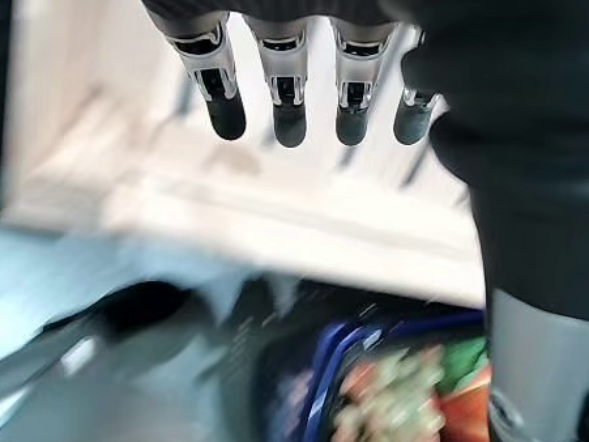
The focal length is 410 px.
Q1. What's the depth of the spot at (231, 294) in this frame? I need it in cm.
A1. 66.5

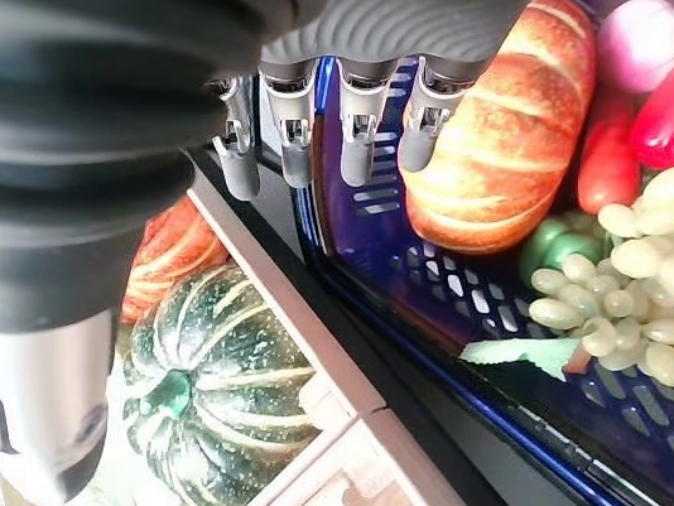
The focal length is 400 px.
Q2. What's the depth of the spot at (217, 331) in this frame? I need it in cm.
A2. 31.6

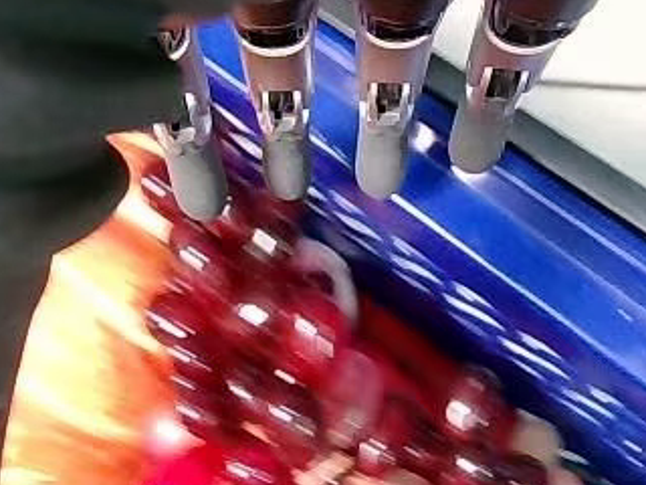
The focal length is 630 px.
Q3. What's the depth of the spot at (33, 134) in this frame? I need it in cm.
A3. 4.9

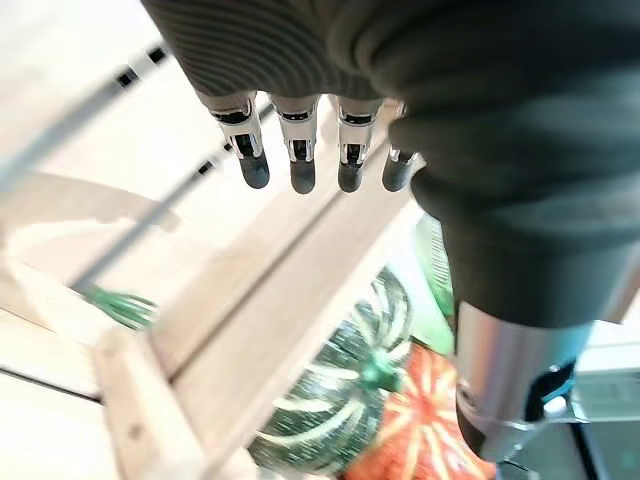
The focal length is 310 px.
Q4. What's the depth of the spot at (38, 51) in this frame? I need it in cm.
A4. 15.8

